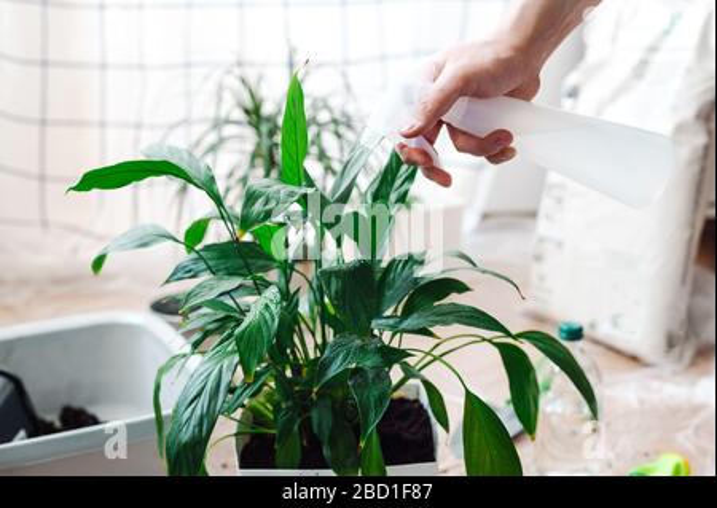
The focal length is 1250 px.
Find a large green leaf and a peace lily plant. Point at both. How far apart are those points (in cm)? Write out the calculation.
Large green leaf: pixel (150, 171), depth ≈ 100.0 cm
Peace lily plant: pixel (319, 316), depth ≈ 107.2 cm
Offset in the image plane ≈ 17.8 cm
Depth offset = 107.2 - 100.0 = 7.2 cm
Distance = √(offset in the image plane² + depth offset²) = √(17.8² + 7.2²) = 19.2 cm
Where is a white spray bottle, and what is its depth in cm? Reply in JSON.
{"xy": [545, 140], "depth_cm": 104.7}
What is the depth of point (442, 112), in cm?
106.1
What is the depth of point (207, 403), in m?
0.961
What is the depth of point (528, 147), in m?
1.061
